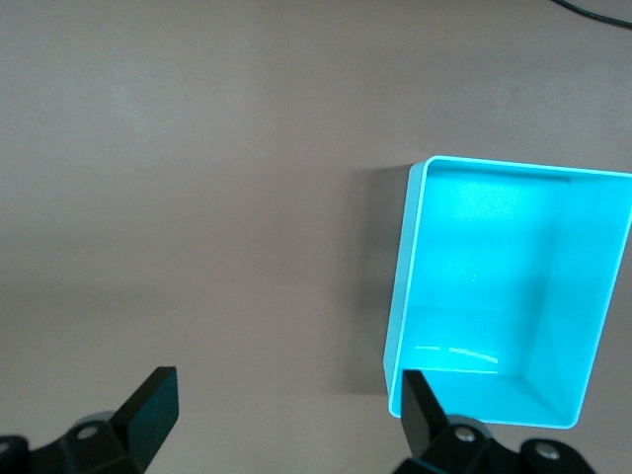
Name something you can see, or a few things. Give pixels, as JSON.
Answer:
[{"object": "bin", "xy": [415, 268]}]

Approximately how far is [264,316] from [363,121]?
11.97 inches

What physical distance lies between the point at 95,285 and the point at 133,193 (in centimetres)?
14.9

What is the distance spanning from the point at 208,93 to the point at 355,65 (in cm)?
19.2

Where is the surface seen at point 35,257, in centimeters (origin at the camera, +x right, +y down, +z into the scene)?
(-39.9, 2.6, 53.2)

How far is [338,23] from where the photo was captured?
1.555ft

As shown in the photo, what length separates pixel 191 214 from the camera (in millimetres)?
522

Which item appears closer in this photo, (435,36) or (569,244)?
(435,36)

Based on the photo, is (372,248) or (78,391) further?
(78,391)

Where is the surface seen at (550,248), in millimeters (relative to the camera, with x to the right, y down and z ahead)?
(327, 14, 534)

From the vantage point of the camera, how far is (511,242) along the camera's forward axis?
0.532 meters

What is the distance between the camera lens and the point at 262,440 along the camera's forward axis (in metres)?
0.598

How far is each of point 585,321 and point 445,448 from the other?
482 millimetres

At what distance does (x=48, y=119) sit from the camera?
494 mm

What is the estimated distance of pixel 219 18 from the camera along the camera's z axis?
0.472 m

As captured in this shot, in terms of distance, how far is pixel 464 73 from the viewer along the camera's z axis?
48.8cm

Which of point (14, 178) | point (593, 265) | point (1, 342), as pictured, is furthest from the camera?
point (1, 342)

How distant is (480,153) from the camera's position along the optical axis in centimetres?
50.8
